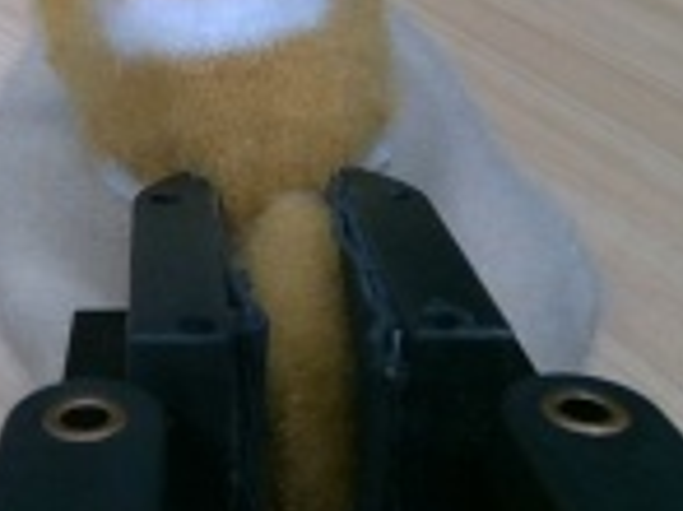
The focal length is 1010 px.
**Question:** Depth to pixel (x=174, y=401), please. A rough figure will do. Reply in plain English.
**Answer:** The picture puts pixel (x=174, y=401) at a depth of 77 mm.

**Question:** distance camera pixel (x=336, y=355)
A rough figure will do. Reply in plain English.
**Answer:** Pixel (x=336, y=355) sits 93 mm from the camera.

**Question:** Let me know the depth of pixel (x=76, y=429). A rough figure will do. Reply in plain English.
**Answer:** The picture puts pixel (x=76, y=429) at a depth of 70 mm.

